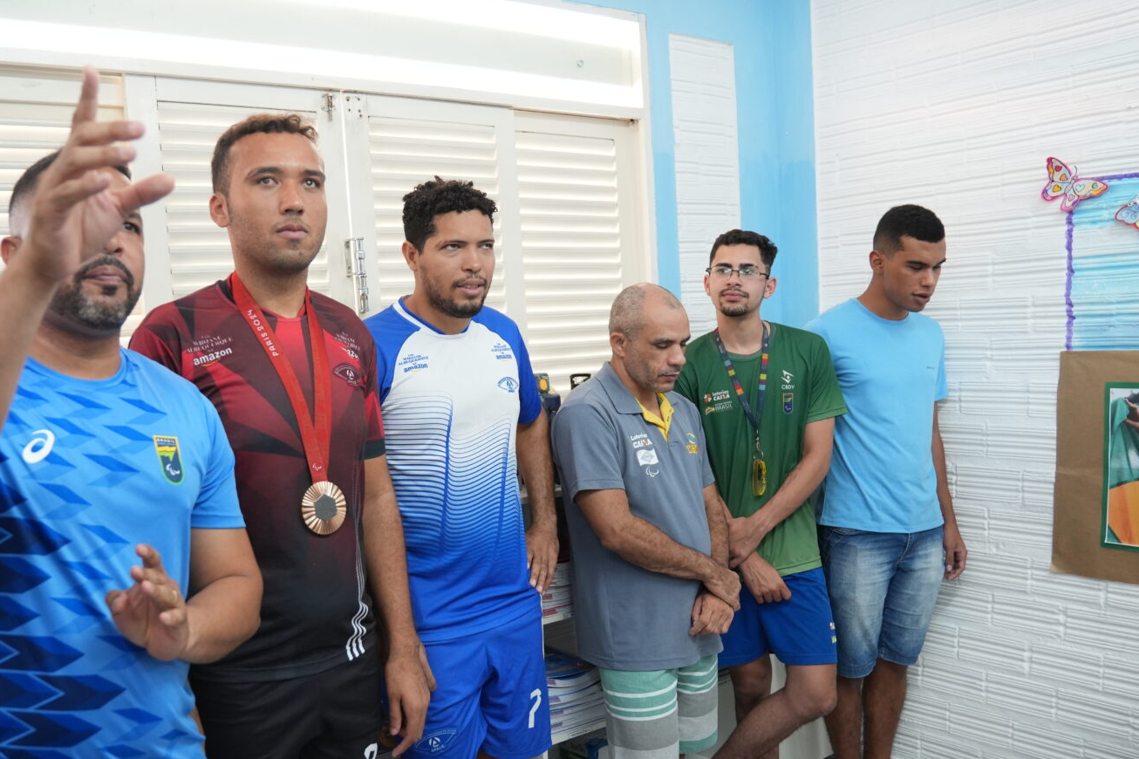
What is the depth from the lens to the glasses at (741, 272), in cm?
258.3
